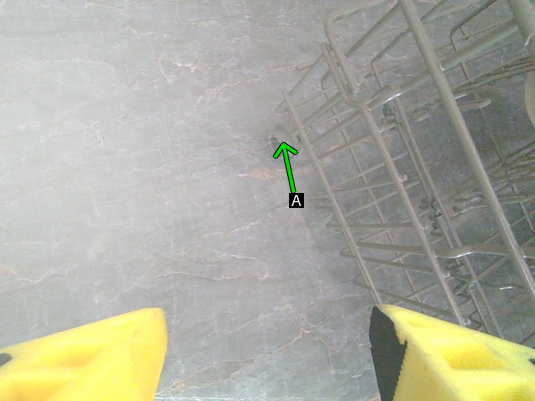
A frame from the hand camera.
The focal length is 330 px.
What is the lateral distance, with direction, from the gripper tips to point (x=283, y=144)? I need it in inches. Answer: 0.5 in right
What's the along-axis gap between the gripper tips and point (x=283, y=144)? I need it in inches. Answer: Roughly 8.8 in
